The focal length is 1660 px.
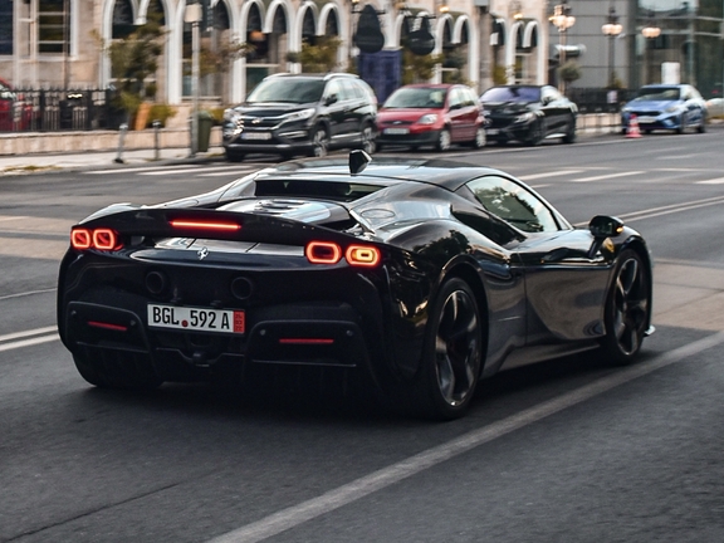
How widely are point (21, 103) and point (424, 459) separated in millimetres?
28476

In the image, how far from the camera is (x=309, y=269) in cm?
692

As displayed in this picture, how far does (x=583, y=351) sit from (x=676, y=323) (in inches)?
91.7

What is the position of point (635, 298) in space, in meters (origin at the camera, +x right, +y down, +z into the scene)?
(1.54, 0.15, 9.34)

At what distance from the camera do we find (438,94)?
38.6 metres

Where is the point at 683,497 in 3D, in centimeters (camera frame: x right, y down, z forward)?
(116, 81, 598)

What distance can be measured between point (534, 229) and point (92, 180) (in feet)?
60.7

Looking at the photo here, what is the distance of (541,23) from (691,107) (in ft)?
73.5

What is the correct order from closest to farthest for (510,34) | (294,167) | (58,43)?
1. (294,167)
2. (58,43)
3. (510,34)

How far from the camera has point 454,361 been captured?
743cm

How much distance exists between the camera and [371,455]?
6.64 metres

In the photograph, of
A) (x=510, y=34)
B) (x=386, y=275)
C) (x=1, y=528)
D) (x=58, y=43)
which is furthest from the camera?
(x=510, y=34)

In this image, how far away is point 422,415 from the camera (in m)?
7.30

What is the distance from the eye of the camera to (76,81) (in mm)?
44129

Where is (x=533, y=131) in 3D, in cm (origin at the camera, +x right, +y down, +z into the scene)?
(429, -350, 4145)

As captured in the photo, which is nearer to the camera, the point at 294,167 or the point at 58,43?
the point at 294,167

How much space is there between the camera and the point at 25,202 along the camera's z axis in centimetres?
2121

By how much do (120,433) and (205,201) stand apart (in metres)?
1.30

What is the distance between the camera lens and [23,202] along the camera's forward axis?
21.2m

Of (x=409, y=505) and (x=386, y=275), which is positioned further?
(x=386, y=275)

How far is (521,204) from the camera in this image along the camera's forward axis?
8.68m

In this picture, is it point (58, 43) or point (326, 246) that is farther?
point (58, 43)

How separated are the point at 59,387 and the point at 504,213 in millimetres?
2396
